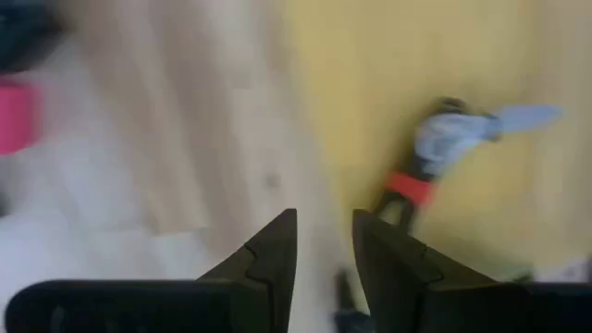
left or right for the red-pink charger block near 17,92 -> Confirmed: left.
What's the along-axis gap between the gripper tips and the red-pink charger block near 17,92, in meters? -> I'd say 0.073 m.
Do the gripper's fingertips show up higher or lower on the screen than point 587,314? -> The gripper's fingertips are higher in the camera image.
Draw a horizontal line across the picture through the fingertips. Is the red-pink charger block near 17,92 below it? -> No.
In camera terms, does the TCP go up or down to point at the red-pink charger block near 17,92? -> Go up.
